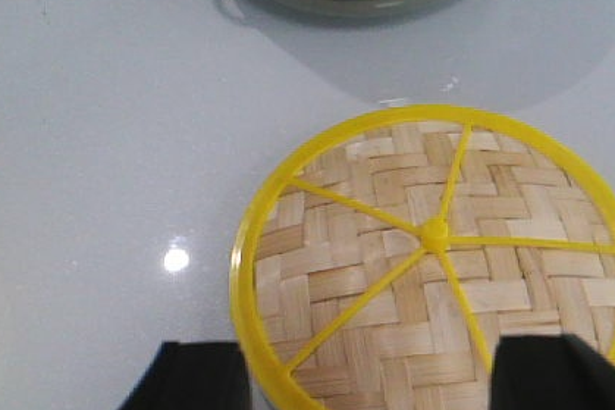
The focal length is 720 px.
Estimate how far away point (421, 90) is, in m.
0.486
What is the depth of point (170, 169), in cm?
45.7
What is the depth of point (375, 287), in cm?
36.6
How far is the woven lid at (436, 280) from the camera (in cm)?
40.6
